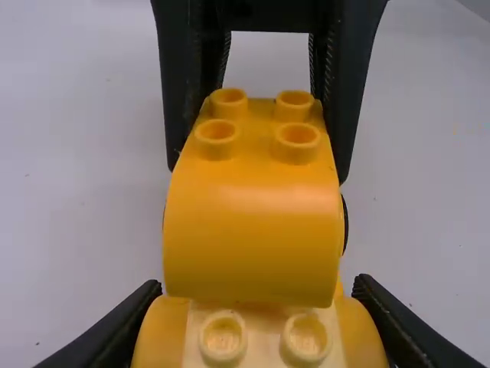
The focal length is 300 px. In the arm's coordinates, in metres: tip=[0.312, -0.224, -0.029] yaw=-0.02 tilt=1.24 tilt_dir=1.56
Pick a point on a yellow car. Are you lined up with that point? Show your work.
Yellow car: pixel (253, 248)
Spot straight below the gripper: (253, 295)
Error right in the image ≈ 0.000 m
Error up in the image ≈ -0.011 m, after correcting for the viewing angle (in raw pixels, the point is above the landing spot)
Image right, in the arm's axes = (cos(yaw), sin(yaw)) = (cos(-0.02), sin(-0.02)) = (1.000, -0.020)
Image up, in the arm's axes = (-sin(yaw), cos(yaw)) = (0.020, 1.000)
Move = error right · image right + error up · image up = 0.000 · (1.000, -0.020) + (-0.011) · (0.020, 1.000) = (0.000, -0.011) m
Target = tip + move = (0.312, -0.224) + (0.000, -0.011) = (0.312, -0.235) m
Length of the move = √(0.000² + (-0.011)²) = 0.011 m
Lined up (within 0.02 m)? 0.011 < 0.02, so yes
